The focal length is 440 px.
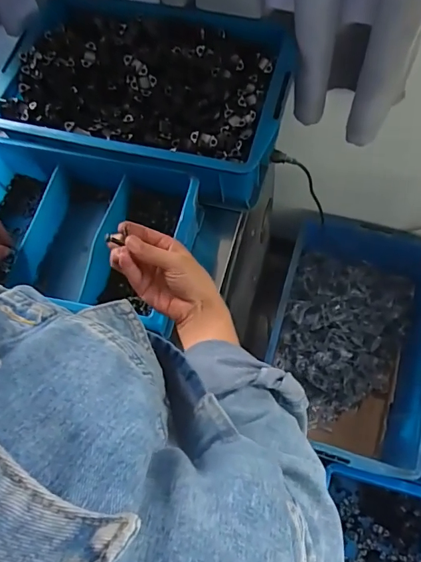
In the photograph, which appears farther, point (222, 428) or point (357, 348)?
point (357, 348)

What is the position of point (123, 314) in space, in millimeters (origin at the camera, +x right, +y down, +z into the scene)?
(-68, 26, 356)

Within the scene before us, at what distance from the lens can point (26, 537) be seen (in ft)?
0.506

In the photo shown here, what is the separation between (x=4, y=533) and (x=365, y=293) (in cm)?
140.3

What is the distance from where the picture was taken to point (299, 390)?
0.446 metres

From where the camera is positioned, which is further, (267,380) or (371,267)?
(371,267)

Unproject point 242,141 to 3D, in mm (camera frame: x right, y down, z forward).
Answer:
(49, -207, 650)

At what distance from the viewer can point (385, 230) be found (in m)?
1.272

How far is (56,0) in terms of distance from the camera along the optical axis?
72.6cm

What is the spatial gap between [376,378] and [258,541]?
138.3 centimetres

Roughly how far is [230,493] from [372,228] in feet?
3.977

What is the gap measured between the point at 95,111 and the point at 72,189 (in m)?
0.127

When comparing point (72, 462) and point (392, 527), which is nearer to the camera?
point (72, 462)

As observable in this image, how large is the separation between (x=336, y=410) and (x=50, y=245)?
1106 millimetres

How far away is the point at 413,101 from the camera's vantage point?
2.815 feet

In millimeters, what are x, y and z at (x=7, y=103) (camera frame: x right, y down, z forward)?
(-299, -262, 669)

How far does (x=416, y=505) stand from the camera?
4.314 ft

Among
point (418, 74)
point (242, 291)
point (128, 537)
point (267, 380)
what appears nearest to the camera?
point (128, 537)

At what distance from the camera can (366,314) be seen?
1435mm

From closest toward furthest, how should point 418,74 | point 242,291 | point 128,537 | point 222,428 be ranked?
point 128,537 → point 222,428 → point 418,74 → point 242,291

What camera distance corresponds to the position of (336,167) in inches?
42.35

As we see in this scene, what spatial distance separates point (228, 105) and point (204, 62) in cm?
8.7

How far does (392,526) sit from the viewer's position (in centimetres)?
131.9
